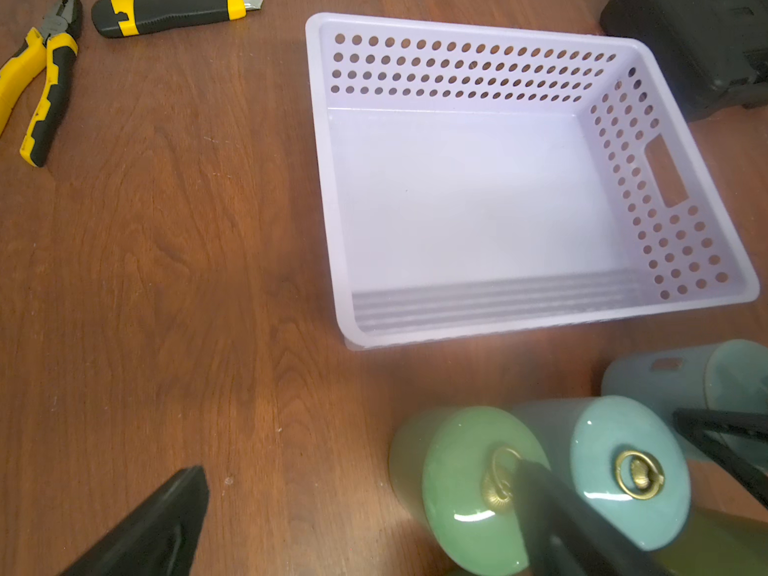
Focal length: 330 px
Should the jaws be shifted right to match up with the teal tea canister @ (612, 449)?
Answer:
Yep.
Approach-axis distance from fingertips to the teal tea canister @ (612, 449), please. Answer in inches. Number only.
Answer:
2.8
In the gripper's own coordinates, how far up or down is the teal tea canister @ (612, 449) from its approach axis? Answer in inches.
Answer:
down by 3.1
